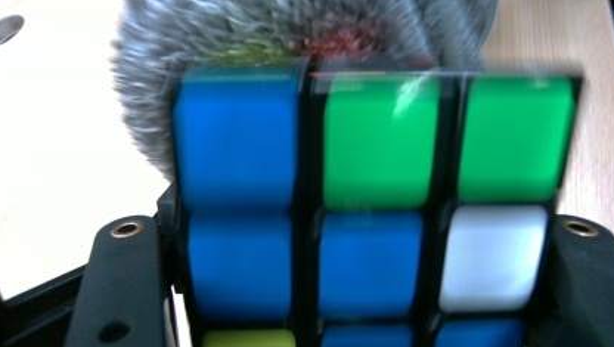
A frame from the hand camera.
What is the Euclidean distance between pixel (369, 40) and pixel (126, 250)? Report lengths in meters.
0.073 m
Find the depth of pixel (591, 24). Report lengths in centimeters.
19.9 cm
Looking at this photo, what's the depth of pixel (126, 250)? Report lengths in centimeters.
7.0 cm
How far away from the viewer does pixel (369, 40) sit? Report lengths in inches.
3.0 in
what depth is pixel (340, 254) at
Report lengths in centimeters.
6.6 cm
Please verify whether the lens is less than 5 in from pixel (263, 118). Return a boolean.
true
